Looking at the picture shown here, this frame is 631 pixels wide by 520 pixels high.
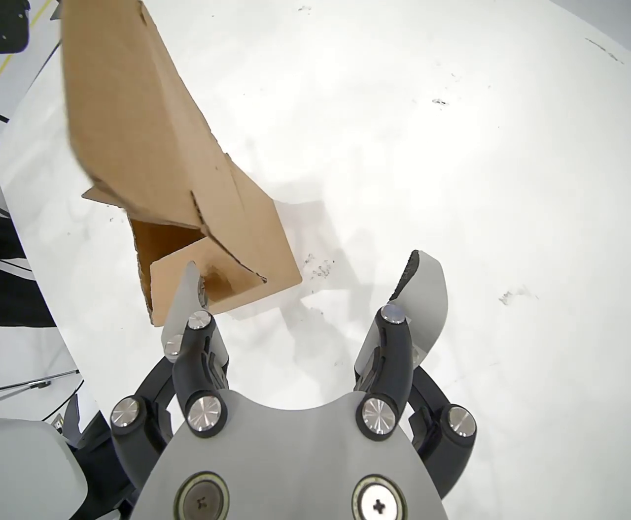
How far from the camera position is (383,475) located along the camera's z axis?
4.9 centimetres

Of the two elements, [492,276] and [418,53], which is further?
[418,53]

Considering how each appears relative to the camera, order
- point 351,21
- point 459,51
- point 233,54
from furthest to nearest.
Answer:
point 233,54, point 351,21, point 459,51

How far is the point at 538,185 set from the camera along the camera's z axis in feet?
0.52

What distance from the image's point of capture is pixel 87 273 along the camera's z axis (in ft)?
0.89

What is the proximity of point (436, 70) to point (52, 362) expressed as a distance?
178.8 cm

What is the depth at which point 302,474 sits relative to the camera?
0.05 metres

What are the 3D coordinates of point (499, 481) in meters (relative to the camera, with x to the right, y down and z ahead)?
(0.138, 0.154, 0.143)

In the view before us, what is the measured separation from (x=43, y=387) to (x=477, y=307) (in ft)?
5.30

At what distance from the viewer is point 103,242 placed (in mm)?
270

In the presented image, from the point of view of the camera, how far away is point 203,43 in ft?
0.86

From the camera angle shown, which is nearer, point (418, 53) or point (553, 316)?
point (553, 316)

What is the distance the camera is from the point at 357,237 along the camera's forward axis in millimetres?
191

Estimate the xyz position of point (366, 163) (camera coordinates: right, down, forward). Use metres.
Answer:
(0.056, -0.076, 0.195)

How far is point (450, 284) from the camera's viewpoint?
16.8 centimetres

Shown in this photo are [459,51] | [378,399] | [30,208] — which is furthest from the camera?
[30,208]

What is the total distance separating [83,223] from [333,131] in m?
0.31

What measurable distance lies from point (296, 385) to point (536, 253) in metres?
0.20

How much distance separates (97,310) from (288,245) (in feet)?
0.76

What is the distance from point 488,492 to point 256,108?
0.36 metres

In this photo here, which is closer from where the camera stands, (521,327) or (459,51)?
(521,327)

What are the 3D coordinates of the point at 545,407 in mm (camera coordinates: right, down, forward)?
(166, 102, 141)

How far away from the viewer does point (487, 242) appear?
0.536ft
